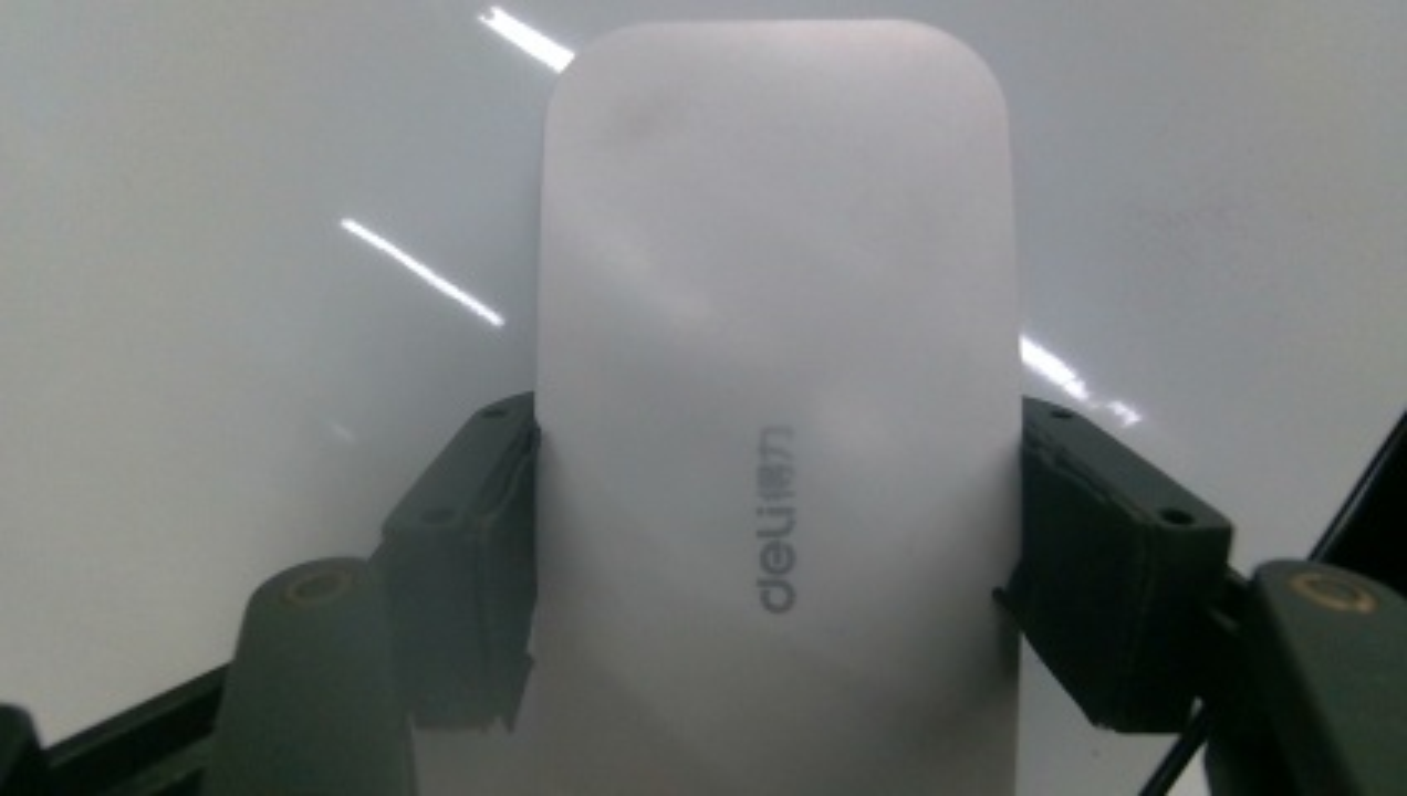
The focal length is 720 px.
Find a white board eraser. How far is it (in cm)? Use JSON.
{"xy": [778, 379], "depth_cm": 8.7}
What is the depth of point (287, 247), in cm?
12.7
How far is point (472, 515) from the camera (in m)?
0.07
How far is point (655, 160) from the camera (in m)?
0.09
